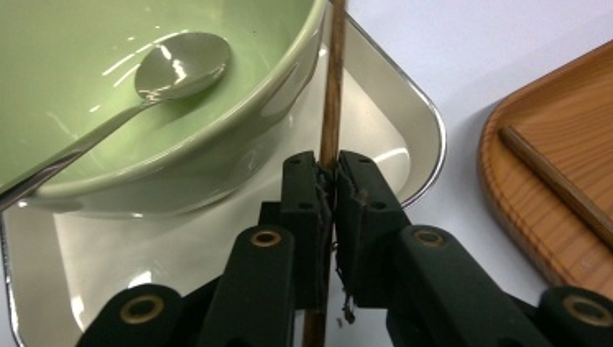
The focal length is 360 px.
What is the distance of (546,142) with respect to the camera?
12.7cm

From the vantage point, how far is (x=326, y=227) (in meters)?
0.087

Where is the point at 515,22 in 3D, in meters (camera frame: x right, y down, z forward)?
(0.091, -0.066, 0.157)

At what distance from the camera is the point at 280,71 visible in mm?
73

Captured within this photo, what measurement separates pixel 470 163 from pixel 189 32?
127 mm

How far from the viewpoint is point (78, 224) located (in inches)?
5.25

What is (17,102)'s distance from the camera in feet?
0.379

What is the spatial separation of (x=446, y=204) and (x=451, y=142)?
2.5 cm

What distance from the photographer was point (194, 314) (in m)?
0.061

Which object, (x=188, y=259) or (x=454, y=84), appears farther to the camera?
(x=454, y=84)

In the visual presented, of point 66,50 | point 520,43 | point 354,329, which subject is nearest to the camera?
point 354,329

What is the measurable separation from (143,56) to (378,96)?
3.98 inches

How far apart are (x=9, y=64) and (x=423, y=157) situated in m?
0.145

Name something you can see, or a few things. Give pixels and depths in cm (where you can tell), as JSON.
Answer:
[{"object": "chopstick", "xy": [332, 73]}, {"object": "green bowl", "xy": [107, 73], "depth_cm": 14.3}]

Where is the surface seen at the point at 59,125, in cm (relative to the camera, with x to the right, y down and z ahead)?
(-9.2, -1.8, 12.7)

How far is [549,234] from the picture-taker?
113 mm

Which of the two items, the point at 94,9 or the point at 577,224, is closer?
the point at 577,224

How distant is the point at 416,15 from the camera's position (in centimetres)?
16.5
